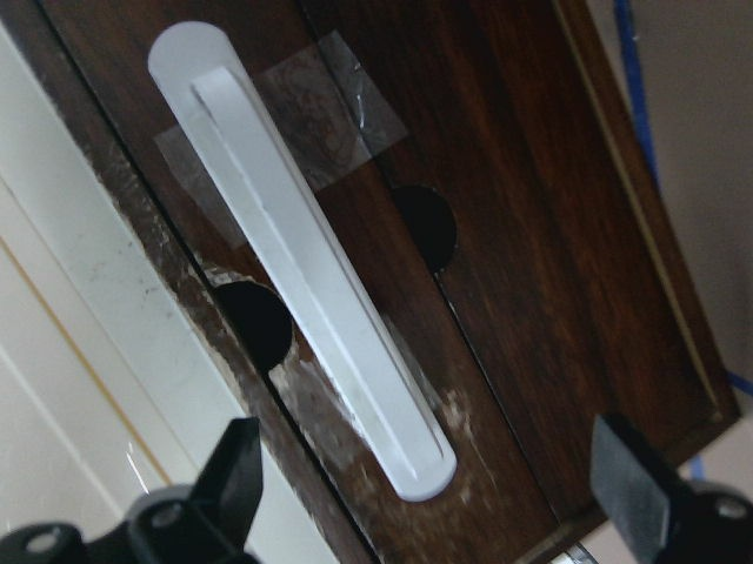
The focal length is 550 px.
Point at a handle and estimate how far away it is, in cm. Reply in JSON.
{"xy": [197, 71], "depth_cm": 18.9}
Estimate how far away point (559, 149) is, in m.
0.24
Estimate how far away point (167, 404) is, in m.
0.22
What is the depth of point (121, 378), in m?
0.21
